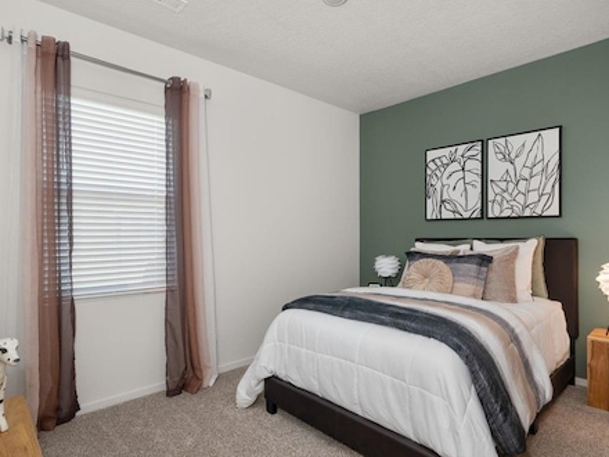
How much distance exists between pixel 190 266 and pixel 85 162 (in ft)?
3.31

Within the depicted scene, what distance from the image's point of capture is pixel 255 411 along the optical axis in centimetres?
266

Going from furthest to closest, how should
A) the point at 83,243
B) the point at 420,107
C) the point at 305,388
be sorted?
the point at 420,107 → the point at 83,243 → the point at 305,388

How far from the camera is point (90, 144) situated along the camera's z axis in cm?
283

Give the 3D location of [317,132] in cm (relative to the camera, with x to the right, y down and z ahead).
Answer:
(15, -104, 430)

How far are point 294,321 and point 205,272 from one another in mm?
1165

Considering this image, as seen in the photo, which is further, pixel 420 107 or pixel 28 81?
pixel 420 107

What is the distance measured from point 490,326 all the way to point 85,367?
262cm

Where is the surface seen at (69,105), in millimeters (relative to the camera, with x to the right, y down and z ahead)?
(-1475, -772, 2609)

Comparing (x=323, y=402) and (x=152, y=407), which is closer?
(x=323, y=402)

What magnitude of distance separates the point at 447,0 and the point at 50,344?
3.24m

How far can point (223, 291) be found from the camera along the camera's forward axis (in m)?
3.50

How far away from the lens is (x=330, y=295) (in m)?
2.76

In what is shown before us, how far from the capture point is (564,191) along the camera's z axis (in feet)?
10.0

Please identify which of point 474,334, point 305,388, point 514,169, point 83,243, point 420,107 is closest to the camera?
point 474,334

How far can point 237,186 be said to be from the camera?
359 cm

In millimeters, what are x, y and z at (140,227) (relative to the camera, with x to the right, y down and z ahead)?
(-1221, -1, 3043)

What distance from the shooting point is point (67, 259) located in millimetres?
2582

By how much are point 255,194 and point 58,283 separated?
172cm

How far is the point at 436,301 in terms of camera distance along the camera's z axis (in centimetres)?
254

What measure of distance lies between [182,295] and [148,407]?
0.80m

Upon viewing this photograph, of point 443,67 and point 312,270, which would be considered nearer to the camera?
point 443,67

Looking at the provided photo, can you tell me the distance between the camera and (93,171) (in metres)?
2.83
